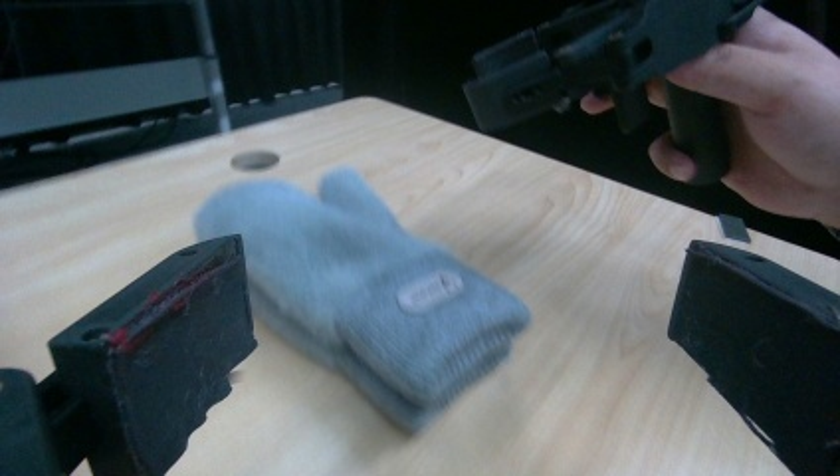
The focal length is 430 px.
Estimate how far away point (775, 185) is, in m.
0.214
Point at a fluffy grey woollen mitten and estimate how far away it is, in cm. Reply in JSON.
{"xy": [389, 312], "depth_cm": 21.3}
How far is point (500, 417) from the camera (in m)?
0.228
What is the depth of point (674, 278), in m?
0.335
